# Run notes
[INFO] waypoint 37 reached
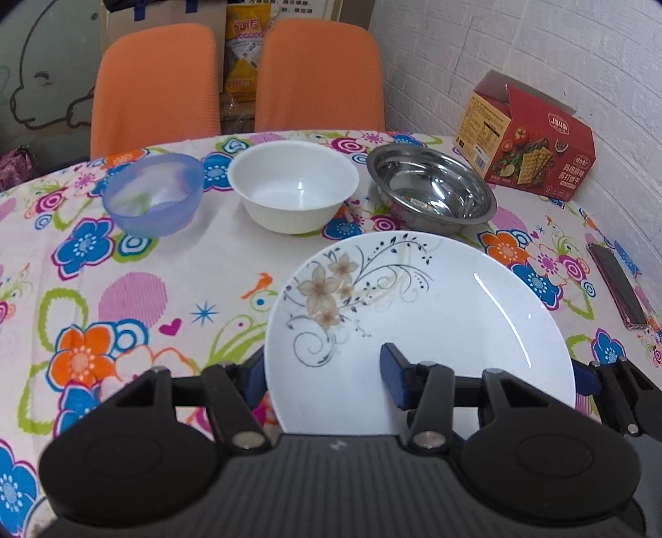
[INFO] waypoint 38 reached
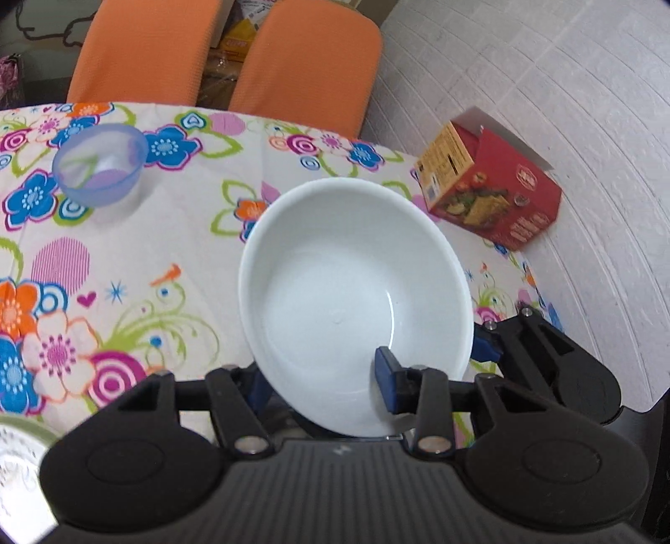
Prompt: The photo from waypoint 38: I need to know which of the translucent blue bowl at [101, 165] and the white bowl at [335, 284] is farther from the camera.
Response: The translucent blue bowl

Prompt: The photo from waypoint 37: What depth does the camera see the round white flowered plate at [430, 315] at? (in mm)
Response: 183 millimeters

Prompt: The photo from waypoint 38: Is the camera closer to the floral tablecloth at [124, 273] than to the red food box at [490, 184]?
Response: Yep

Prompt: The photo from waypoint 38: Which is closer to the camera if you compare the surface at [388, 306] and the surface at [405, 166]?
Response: The surface at [388, 306]

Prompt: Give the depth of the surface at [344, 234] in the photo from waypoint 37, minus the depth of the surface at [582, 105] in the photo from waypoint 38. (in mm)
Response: -111 millimeters

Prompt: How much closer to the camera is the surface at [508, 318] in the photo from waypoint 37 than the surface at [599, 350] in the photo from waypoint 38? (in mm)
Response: 219 millimeters

